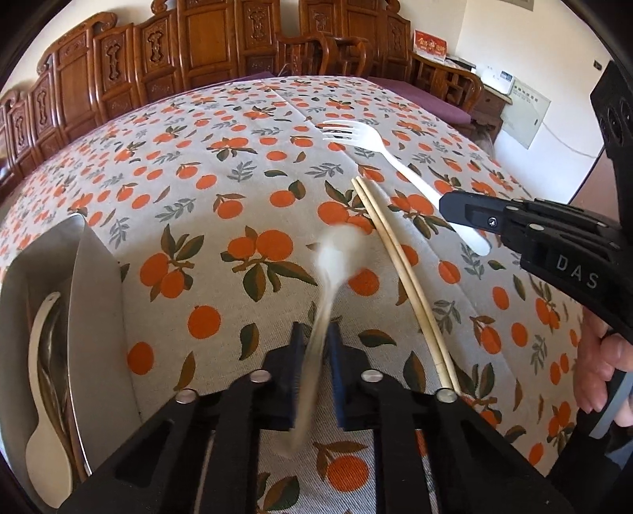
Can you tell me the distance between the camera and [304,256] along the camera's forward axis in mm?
159

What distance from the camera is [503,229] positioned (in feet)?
0.303

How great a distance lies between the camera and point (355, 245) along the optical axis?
168 millimetres

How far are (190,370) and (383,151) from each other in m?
0.275

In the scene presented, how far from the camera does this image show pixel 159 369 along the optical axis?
0.357ft

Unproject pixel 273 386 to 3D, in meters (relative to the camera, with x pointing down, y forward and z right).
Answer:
(0.041, 0.077, -0.015)

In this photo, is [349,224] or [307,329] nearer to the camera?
[307,329]

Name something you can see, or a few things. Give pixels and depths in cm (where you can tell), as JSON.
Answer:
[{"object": "white spoon", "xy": [48, 461]}, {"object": "tabletop", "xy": [245, 131], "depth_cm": 26.0}, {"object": "chopsticks", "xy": [400, 269], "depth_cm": 15.6}]

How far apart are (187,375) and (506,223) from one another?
182 mm

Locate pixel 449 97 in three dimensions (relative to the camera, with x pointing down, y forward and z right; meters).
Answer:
(-0.903, 0.901, 0.701)

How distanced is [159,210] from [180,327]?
115 millimetres

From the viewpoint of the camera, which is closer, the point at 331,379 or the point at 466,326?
the point at 331,379

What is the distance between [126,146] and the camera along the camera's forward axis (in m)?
0.249

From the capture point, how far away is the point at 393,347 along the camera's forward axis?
0.424 feet

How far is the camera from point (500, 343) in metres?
0.132

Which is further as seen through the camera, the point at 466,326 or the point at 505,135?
the point at 505,135

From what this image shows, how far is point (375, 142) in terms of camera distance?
0.841 ft

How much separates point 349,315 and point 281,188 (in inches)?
4.78
